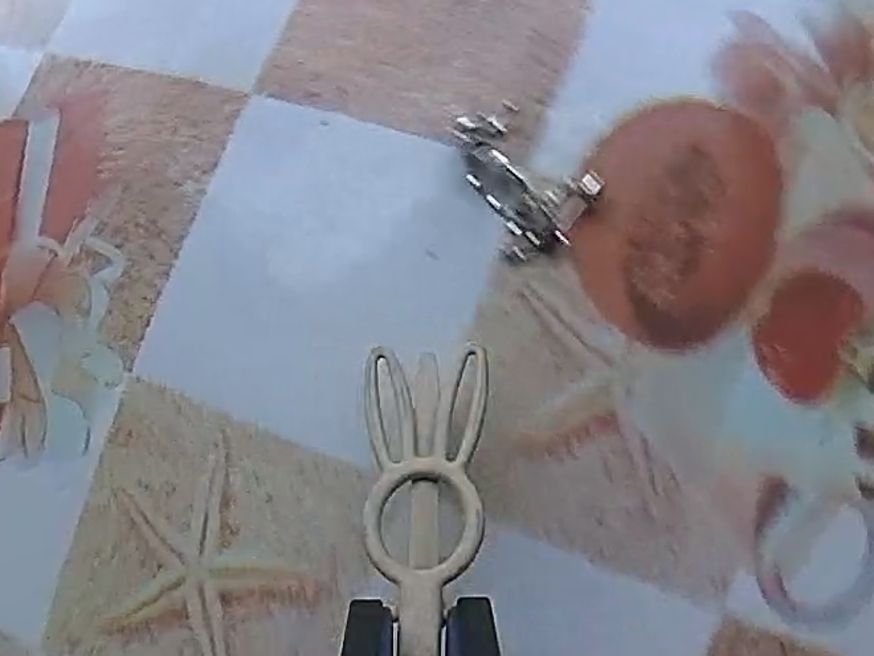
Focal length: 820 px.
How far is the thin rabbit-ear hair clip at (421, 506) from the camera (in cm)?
12.9
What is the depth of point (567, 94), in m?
0.156
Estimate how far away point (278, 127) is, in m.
0.166
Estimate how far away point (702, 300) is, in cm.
14.8
